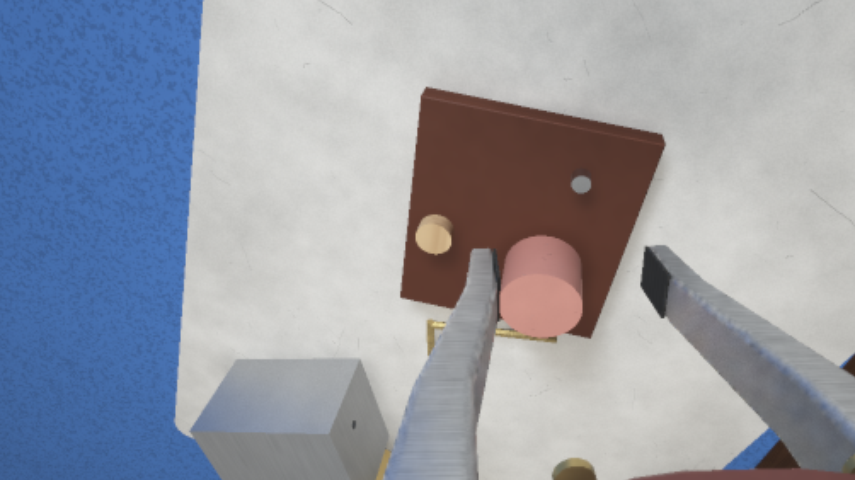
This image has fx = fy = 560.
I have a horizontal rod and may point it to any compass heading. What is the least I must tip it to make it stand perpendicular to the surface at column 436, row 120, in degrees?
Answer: approx. 90 degrees
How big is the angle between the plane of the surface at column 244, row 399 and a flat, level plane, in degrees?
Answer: approx. 90 degrees
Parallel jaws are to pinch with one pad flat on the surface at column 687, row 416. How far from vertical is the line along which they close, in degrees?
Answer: approx. 0 degrees
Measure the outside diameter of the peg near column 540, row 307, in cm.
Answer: approx. 3 cm
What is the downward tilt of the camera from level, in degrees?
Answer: approx. 53 degrees
